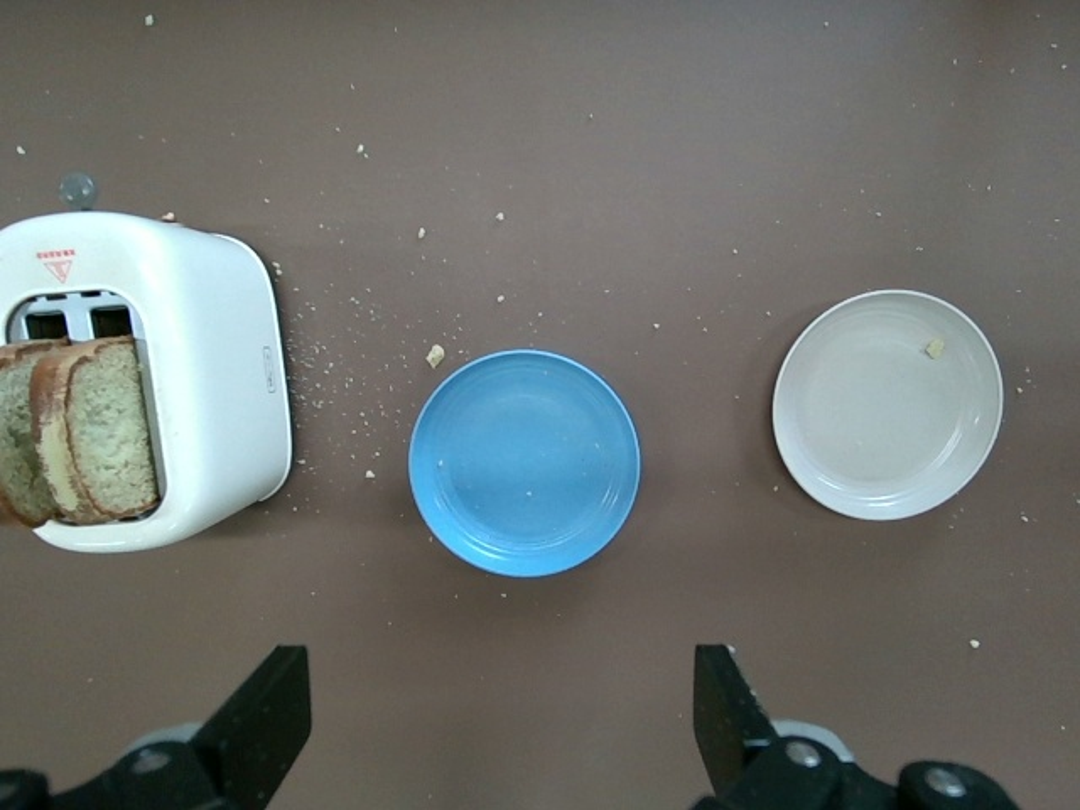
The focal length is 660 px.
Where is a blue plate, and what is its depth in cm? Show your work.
Pixel: (523, 454)
Edge pixels: (410, 463), (638, 463)
Apparent span = 638 - 410 = 228 px
Physical span: about 19.7 cm
Distance from the camera = focal length * physical span / apparent span = 660 * 19.7 / 228 = 57.0 cm
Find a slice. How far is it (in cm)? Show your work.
Pixel: (91, 431)
Edge pixels: (77, 344), (104, 520)
Apparent span = sqrt((104 - 77)^2 + (520 - 344)^2) = 178 px
Physical span: about 10.7 cm
Distance from the camera = focal length * physical span / apparent span = 660 * 10.7 / 178 = 39.7 cm
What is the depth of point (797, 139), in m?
0.55
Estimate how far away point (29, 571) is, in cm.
59.5
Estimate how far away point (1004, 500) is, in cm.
58.8
